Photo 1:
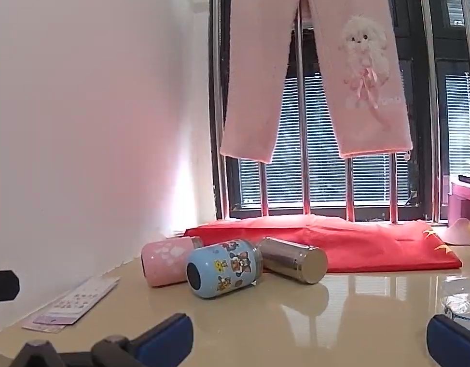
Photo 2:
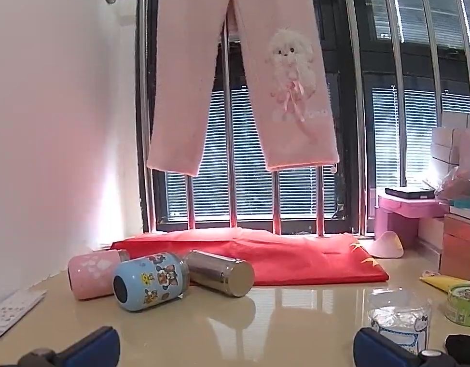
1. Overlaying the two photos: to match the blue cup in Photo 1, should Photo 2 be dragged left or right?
right
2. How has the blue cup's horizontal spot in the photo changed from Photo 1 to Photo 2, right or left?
left
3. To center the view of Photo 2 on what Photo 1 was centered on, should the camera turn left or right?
left
